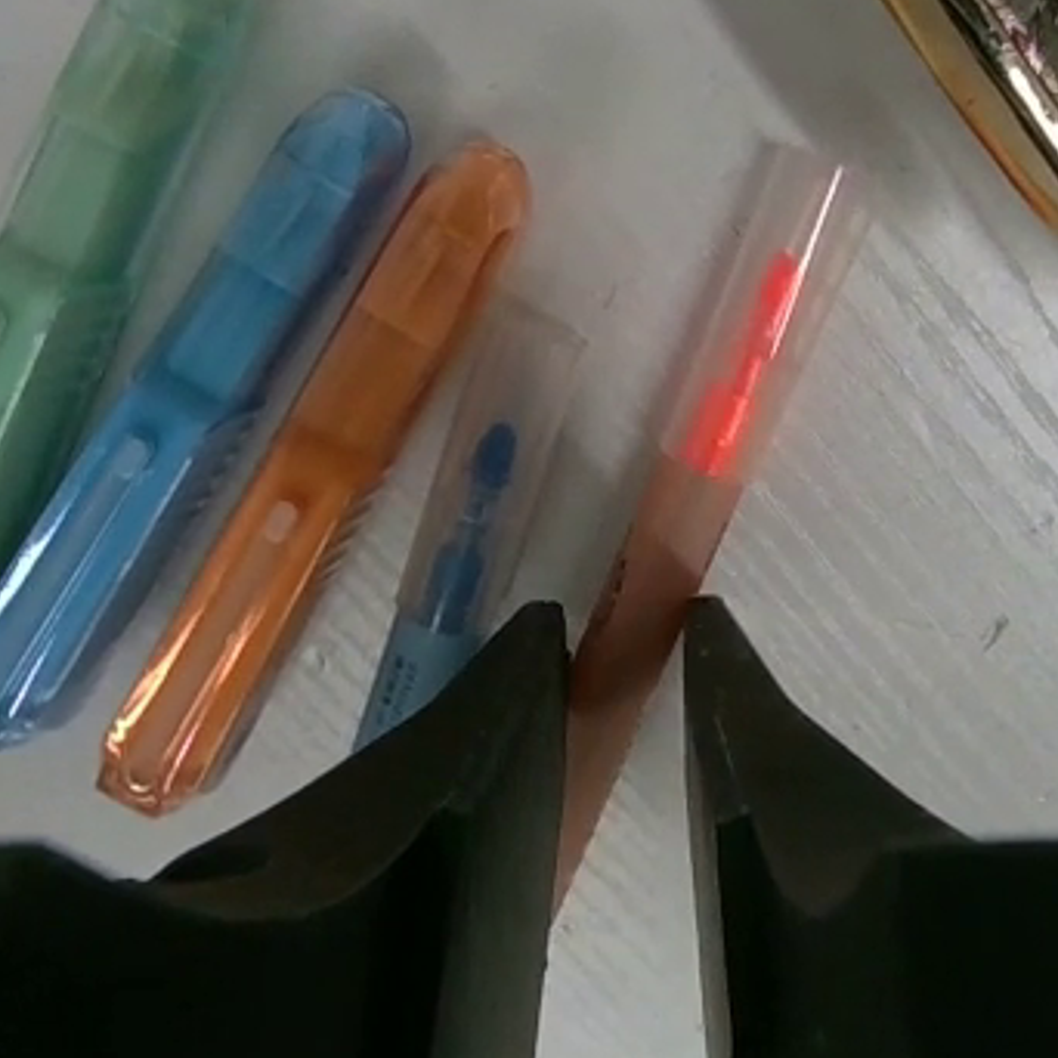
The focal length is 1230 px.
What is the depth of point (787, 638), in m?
0.157
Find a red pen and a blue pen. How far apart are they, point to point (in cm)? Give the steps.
Red pen: pixel (802, 233), depth ≈ 14.5 cm
Blue pen: pixel (143, 474), depth ≈ 13.0 cm
Gap across the image ≈ 7.7 cm
Depth gap = 14.5 - 13.0 = 1.5 cm
Distance = sqrt(gap across the image^2 + depth gap^2) = sqrt(7.7^2 + 1.5^2) = 7.8 cm
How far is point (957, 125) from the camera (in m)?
0.142
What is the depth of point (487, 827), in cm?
8.2
